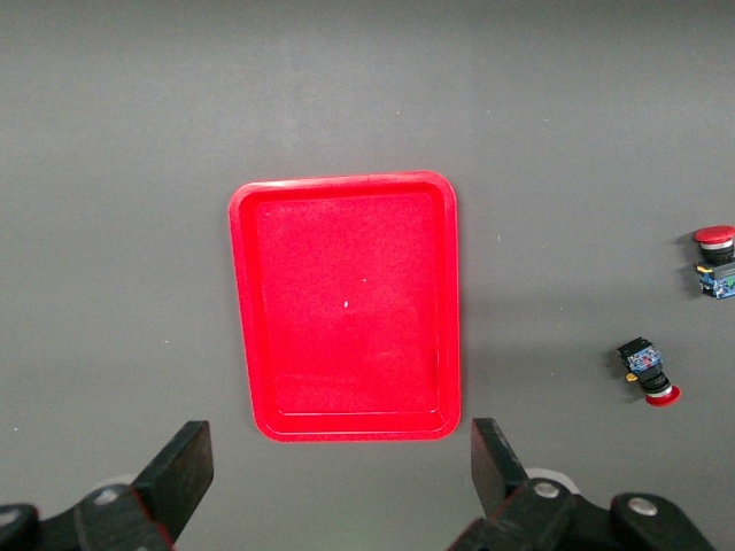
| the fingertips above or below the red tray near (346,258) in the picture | Below. |
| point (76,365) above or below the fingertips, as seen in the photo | Above. |
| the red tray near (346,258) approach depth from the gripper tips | 15 in. |
